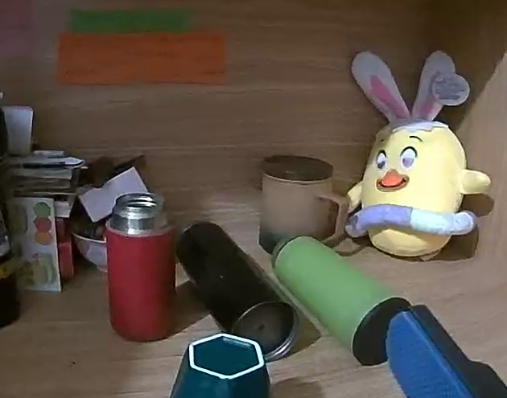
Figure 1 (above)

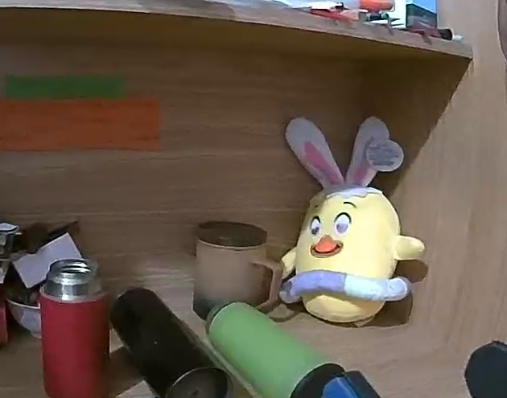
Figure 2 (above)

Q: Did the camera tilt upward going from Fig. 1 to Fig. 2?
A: Yes.
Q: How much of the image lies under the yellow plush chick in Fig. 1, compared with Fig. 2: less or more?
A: More.
